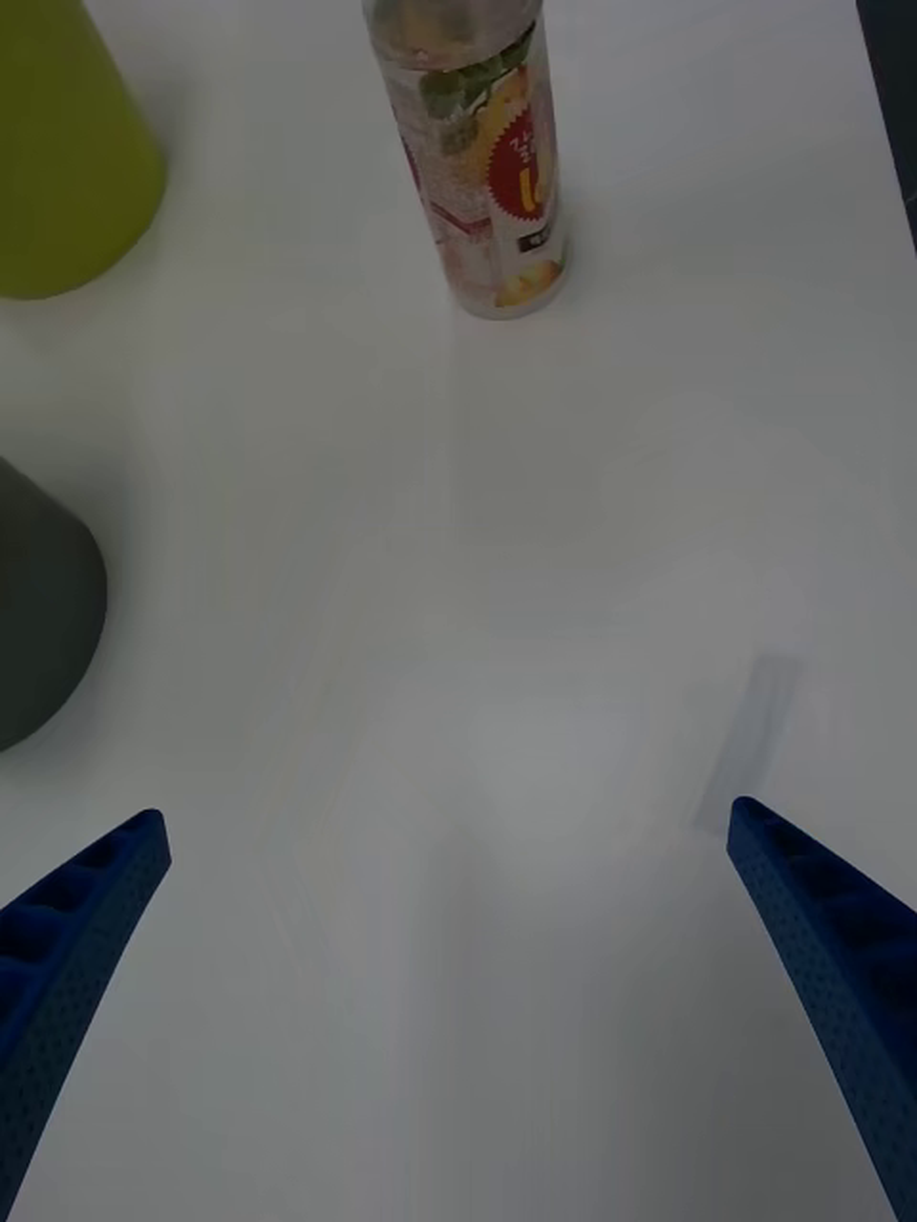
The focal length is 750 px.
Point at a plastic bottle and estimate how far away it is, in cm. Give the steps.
Location: (480, 163)
Endpoints: (408, 162), (556, 144)
Apparent size = √((556 − 408)² + (162 − 144)²) = 149 px
True size ≈ 6.5 cm
Distance = focal length × true size ÷ apparent size = 750 × 6.5 ÷ 149 = 32.7 cm
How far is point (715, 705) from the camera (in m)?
0.32
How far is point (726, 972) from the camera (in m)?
0.28
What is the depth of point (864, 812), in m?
0.29
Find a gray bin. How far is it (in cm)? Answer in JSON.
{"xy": [39, 613], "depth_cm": 34.5}
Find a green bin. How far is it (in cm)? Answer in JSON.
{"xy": [65, 163], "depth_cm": 41.6}
